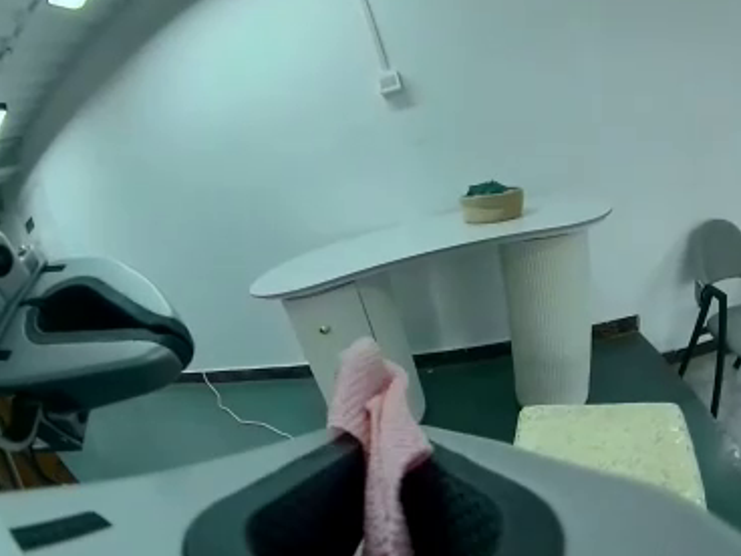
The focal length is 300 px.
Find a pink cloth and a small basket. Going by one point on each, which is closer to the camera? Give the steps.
Pink cloth: pixel (367, 403), depth ≈ 10.4 cm
Small basket: pixel (484, 206), depth ≈ 88.3 cm
Compare the depths: 10.4 < 88.3
Answer: pink cloth
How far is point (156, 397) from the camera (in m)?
1.937
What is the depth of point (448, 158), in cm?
119.0
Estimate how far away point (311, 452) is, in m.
0.082
